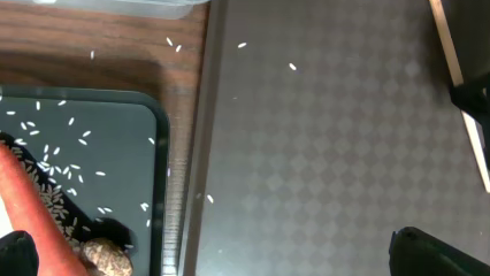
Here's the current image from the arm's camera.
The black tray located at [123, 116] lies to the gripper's left.
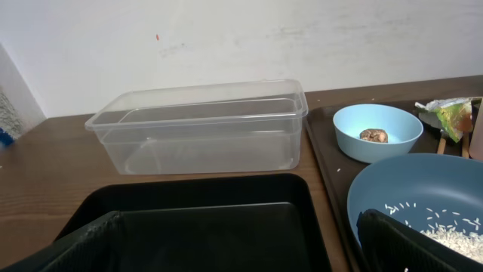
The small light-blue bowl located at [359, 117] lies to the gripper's right.
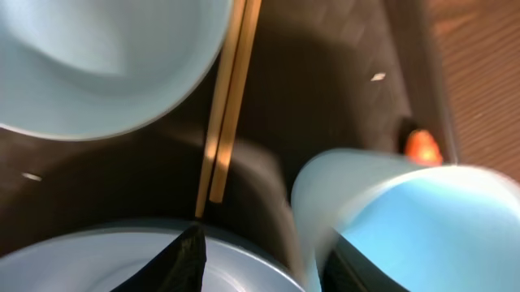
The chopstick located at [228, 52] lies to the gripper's left.
